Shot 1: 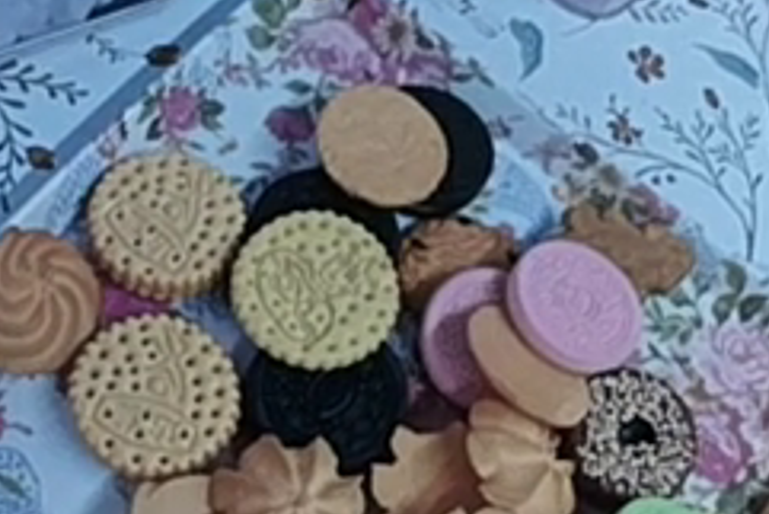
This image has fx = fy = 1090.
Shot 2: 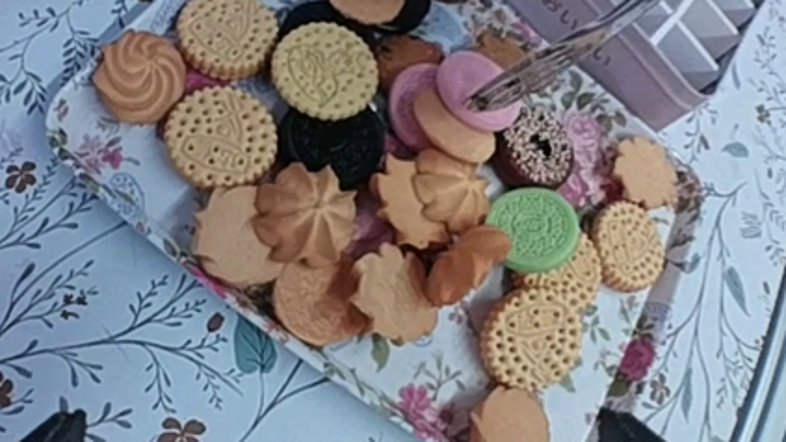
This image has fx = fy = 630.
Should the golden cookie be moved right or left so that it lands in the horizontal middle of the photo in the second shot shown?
Right.

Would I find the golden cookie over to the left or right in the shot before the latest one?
Left.

